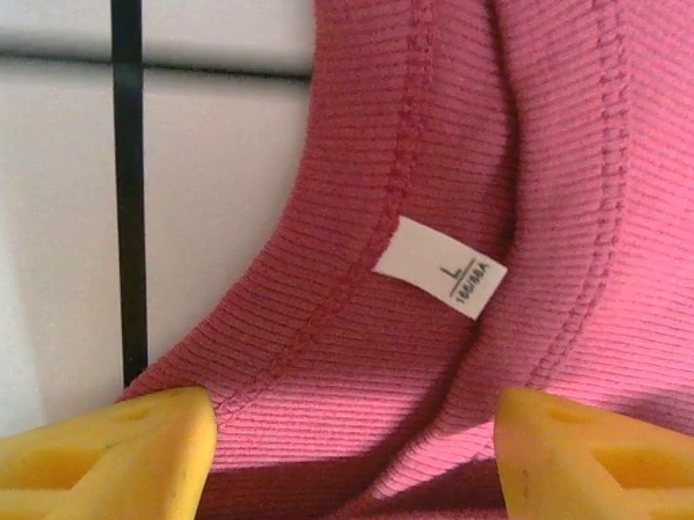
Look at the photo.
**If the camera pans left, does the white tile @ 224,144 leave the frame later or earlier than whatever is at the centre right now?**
later

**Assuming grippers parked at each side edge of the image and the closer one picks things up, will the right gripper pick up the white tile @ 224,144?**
no

